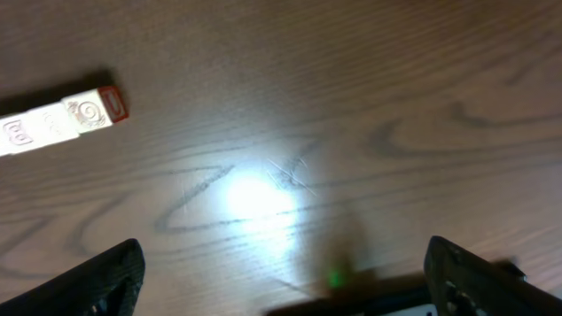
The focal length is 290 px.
[request] In this photo, does the surface at (145, 26) lie less than 10 centimeters from the point the shot was taken from?
A: No
B: Yes
[reply] A
[request] Tell me the distance between the camera and the surface at (146, 157).
A: 26.8 centimeters
B: 43.5 centimeters
[reply] A
[request] Camera-to-surface at (497, 241) range?
A: 20.0 centimeters
B: 31.7 centimeters
C: 79.6 centimeters
D: 50.3 centimeters
[reply] B
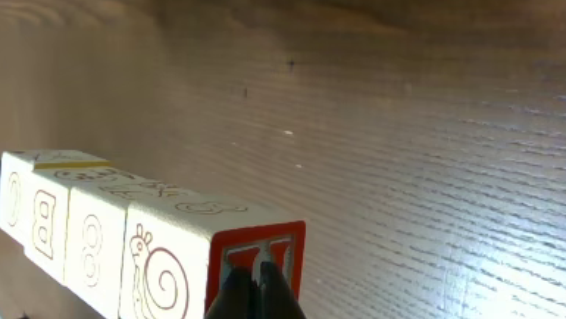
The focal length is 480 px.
[request] In this photo, does the surface at (194, 49) lie less than 40 centimeters from the point the shot was taken from?
A: No
B: Yes
[reply] B
[request] Tell me the distance between the camera and the surface at (47, 121).
A: 27.5 centimeters
B: 15.8 centimeters
C: 83.5 centimeters
D: 47.9 centimeters
[reply] D
[request] Camera-to-surface at (368, 266) range?
A: 36.9 centimeters
B: 13.5 centimeters
C: 22.3 centimeters
D: 8.2 centimeters
[reply] C
